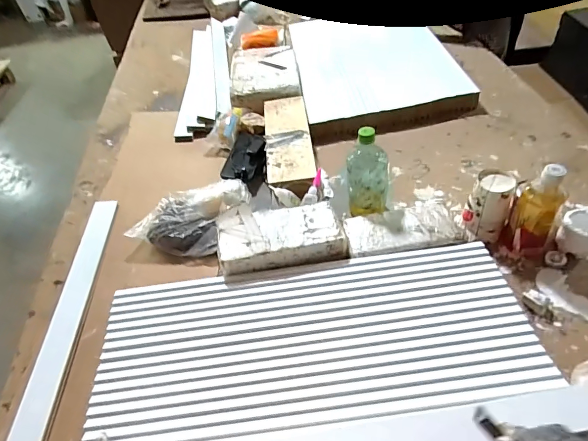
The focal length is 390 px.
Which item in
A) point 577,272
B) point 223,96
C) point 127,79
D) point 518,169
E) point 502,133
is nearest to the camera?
point 577,272

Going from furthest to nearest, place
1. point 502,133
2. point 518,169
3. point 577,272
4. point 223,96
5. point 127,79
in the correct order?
1. point 127,79
2. point 223,96
3. point 502,133
4. point 518,169
5. point 577,272

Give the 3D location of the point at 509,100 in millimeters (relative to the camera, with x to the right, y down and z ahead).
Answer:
(593, -332, 1065)

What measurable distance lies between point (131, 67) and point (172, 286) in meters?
1.09

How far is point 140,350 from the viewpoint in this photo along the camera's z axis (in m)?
0.63

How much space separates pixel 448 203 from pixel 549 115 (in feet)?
1.39

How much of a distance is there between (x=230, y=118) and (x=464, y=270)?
724 millimetres

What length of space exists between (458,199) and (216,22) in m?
1.33

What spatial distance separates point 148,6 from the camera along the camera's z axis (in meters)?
1.95

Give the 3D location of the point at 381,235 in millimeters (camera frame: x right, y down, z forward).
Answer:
(162, 28, 719)

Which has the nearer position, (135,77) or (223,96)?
(223,96)

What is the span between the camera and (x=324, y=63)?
48.02 inches

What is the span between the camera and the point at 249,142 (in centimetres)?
100.9

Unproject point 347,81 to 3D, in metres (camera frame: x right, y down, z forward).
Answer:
(0.157, -0.411, 1.142)

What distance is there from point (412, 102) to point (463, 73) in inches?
7.29

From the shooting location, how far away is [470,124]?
1.01 meters

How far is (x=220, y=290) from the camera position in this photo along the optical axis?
68.1 cm

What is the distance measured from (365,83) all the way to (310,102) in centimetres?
18.4

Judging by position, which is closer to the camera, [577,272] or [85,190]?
[577,272]

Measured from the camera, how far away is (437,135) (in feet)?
3.32

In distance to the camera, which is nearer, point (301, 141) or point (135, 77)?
point (301, 141)

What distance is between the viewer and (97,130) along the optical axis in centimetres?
110.7

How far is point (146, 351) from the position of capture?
0.63 m
